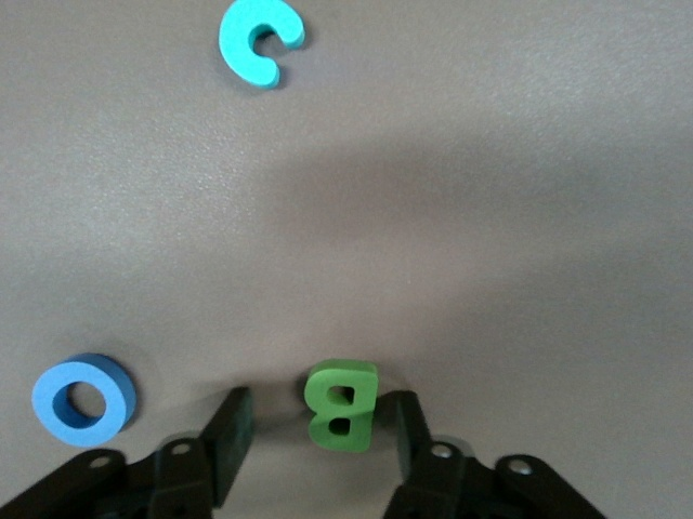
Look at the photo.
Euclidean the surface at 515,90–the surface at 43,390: 18.8 centimetres.
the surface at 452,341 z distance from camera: 14.9 centimetres.
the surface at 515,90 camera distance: 13.3 centimetres.
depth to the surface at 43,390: 14.4 centimetres.
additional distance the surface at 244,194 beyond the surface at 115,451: 2.8 centimetres.
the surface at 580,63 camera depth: 13.2 centimetres.
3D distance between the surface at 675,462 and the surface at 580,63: 15.1 centimetres.
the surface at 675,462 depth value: 15.9 centimetres.
